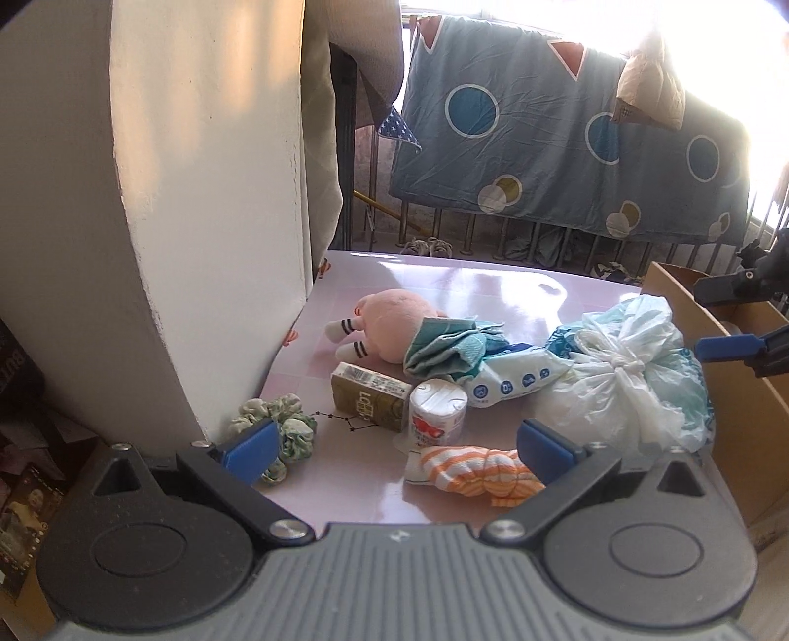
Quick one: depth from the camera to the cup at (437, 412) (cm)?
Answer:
29.5
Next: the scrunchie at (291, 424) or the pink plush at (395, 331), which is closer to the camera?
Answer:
scrunchie
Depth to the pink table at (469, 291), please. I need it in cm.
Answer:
55.9
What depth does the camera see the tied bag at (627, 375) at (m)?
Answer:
0.293
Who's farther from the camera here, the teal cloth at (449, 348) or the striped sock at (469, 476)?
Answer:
teal cloth
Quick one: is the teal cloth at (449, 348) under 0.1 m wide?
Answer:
Yes.
